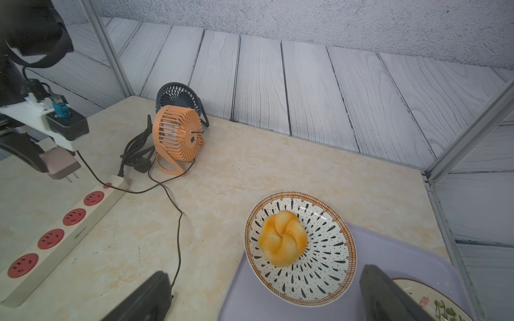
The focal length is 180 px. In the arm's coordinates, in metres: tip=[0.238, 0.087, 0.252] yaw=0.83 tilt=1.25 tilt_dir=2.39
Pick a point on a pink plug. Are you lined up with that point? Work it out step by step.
Pink plug: pixel (59, 165)
Where the gripper would land, going straight down: below the picture
Gap right in the picture ≈ -0.351 m
Gap up in the picture ≈ 0.199 m
Picture right, in the arm's axes = (cos(yaw), sin(yaw)) = (cos(0.83), sin(0.83)) = (0.675, 0.738)
Picture up, in the arm's axes = (-sin(yaw), cos(yaw)) = (-0.738, 0.675)
Move = gap right * picture right + gap up * picture up = -0.351 * (0.675, 0.738) + 0.199 * (-0.738, 0.675) = (-0.384, -0.125) m
New position = tip + move = (0.238, 0.087) + (-0.384, -0.125) = (-0.146, -0.038) m
Distance to move = sqrt((-0.384)^2 + (-0.125)^2) = 0.404 m
Lined up (within 0.02 m)? 0.404 >= 0.02, so no
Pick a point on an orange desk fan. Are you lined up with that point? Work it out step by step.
Orange desk fan: pixel (178, 136)
Where the gripper would land, going straight down: below the picture
Gap right in the picture ≈ -0.181 m
Gap up in the picture ≈ 0.316 m
Picture right, in the arm's axes = (cos(yaw), sin(yaw)) = (cos(0.83), sin(0.83)) = (0.675, 0.738)
Picture up, in the arm's axes = (-sin(yaw), cos(yaw)) = (-0.738, 0.675)
Move = gap right * picture right + gap up * picture up = -0.181 * (0.675, 0.738) + 0.316 * (-0.738, 0.675) = (-0.355, 0.080) m
New position = tip + move = (0.238, 0.087) + (-0.355, 0.080) = (-0.117, 0.167) m
Distance to move = sqrt((-0.355)^2 + 0.080^2) = 0.364 m
Lined up (within 0.02 m)? 0.364 >= 0.02, so no
